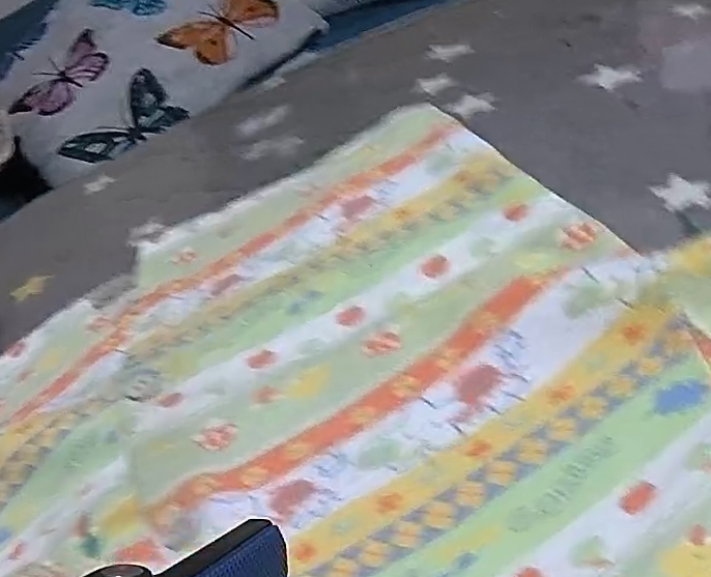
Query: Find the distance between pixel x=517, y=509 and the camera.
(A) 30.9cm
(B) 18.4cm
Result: (B)
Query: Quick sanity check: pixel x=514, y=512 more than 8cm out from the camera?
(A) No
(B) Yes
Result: (B)
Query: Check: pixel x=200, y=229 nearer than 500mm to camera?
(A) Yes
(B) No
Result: (A)
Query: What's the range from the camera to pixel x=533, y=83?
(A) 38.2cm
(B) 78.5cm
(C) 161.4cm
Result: (A)
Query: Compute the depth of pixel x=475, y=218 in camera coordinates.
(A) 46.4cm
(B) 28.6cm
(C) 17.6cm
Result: (B)
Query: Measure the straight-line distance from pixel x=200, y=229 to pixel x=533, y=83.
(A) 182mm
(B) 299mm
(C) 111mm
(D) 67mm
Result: (A)
